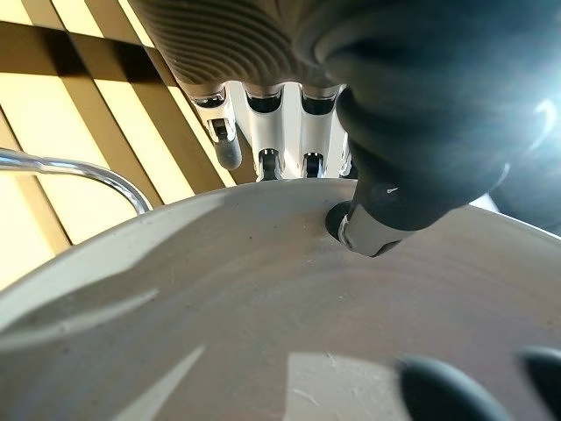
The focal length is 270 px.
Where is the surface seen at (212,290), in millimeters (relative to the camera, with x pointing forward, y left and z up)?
(109, 29, -26)

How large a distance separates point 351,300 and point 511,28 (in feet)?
0.334

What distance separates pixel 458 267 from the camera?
12.1 centimetres

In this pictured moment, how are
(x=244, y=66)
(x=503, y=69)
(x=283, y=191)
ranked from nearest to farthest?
(x=503, y=69), (x=244, y=66), (x=283, y=191)

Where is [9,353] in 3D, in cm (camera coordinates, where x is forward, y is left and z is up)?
(6.8, 7.0, -3.2)

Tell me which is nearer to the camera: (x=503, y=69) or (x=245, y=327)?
(x=503, y=69)

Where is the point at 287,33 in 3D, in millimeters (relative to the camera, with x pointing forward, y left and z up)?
(64, 0, 45)

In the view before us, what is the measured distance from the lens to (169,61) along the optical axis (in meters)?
0.086

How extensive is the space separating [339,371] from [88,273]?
9.5 centimetres

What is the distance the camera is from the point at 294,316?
0.115 metres

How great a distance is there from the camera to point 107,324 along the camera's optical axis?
88mm

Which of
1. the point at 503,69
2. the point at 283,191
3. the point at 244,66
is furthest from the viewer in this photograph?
the point at 283,191

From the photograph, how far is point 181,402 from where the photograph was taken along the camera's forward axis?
93 millimetres

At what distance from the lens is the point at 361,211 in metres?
0.084

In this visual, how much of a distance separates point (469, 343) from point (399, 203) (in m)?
0.090

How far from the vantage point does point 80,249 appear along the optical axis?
8.4cm

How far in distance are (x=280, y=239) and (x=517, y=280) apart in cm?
10.5

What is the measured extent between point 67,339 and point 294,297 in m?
0.078

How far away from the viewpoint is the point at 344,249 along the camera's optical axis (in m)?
0.123

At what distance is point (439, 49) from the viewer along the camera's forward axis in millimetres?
44

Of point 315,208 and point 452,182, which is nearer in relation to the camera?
point 452,182

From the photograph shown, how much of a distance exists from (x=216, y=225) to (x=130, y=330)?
1.78 inches

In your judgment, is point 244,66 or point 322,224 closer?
point 244,66
